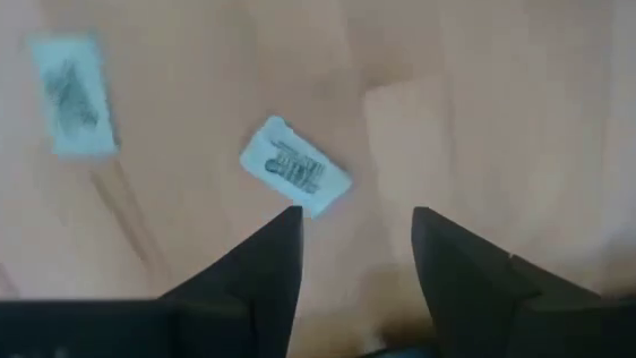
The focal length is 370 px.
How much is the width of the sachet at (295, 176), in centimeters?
3.3 cm
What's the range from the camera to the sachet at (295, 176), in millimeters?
204 mm
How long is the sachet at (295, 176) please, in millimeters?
59 mm
